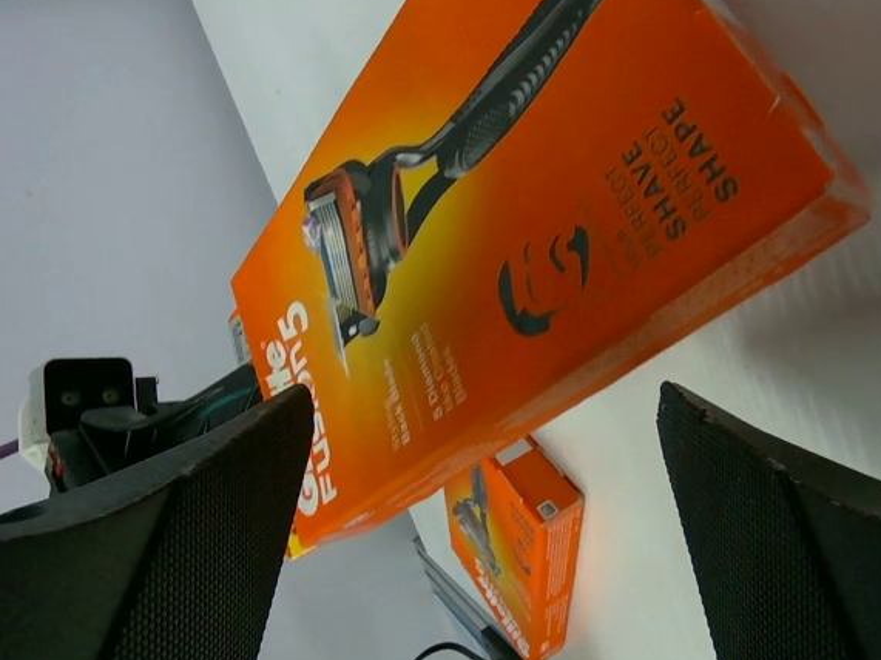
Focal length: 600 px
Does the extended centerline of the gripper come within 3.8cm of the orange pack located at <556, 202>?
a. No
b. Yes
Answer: a.
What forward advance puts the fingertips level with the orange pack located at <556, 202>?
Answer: 1.0cm.
